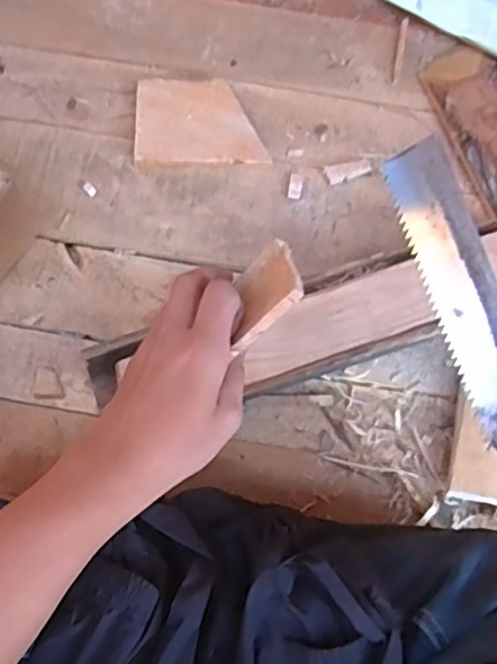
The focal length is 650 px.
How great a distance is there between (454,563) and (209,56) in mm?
564

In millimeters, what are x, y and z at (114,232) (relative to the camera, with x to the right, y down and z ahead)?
(-137, -97, 653)

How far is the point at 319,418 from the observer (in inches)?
24.46

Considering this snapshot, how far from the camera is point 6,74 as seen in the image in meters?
0.696

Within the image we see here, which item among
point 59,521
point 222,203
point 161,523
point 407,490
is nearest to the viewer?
point 59,521

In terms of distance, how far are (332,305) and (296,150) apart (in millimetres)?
199

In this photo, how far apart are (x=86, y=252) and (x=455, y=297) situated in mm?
383

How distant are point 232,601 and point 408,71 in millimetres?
585

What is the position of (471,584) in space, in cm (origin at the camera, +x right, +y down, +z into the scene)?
(14.0, 16.3, 42.2)

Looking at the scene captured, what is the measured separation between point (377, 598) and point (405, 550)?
0.168 ft

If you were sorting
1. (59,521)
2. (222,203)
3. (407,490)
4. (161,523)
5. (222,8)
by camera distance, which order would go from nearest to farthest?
(59,521) → (161,523) → (407,490) → (222,203) → (222,8)

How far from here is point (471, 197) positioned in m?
0.710

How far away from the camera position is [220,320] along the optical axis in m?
0.376

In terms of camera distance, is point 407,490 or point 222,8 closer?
point 407,490

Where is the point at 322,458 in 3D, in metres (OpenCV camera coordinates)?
(0.065, 0.120, 0.609)

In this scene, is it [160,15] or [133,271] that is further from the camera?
[160,15]

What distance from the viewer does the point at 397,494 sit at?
1.982ft

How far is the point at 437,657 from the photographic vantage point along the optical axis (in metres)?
0.392

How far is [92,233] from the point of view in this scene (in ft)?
2.135

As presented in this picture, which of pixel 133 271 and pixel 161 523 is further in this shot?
pixel 133 271

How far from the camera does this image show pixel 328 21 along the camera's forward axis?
754 mm

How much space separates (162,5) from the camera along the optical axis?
73.9 centimetres

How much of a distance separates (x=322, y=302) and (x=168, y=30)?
14.17 inches
